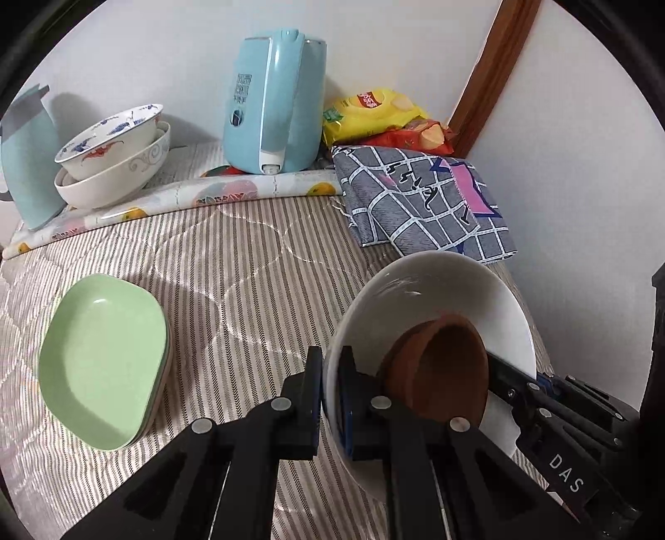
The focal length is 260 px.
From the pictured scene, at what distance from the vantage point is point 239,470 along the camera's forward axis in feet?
0.161

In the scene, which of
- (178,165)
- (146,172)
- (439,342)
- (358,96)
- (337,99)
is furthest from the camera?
(337,99)

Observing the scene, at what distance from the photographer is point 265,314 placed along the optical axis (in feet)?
0.747

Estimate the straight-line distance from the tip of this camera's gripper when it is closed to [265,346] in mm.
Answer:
99

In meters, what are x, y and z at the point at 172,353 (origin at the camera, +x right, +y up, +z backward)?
(-0.125, -0.052, -0.172)

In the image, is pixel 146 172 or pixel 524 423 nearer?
pixel 524 423

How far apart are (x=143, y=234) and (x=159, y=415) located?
0.679 ft

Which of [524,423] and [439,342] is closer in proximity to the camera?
[524,423]

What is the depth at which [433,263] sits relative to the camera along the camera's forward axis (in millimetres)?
117

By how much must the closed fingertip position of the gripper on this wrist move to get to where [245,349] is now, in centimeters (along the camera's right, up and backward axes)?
(-7.1, -1.7, -7.7)

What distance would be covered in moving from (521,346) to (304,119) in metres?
0.327

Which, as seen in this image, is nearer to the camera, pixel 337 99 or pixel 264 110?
pixel 264 110

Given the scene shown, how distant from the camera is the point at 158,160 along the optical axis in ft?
0.803

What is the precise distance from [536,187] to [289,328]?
0.516 m

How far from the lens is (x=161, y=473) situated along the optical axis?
4.3cm

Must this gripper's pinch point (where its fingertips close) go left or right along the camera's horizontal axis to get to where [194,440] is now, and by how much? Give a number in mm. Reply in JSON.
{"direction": "left", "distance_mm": 38}

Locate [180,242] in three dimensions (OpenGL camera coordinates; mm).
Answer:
(-165, 52, -248)

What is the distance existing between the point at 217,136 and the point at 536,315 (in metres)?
0.712

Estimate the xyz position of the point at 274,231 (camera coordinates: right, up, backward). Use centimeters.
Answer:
(-6.2, 6.6, -28.1)

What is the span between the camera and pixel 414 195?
302 millimetres

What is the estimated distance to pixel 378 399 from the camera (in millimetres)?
79

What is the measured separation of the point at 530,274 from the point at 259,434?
0.558 metres

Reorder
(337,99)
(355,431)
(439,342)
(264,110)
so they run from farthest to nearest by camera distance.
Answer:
(337,99)
(264,110)
(439,342)
(355,431)

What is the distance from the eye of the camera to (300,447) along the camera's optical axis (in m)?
0.065

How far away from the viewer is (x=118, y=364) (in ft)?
0.514

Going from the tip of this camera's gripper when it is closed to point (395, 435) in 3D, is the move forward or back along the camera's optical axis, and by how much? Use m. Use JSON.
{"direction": "back", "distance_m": 0.068}

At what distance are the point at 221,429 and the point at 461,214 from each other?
37.0 cm
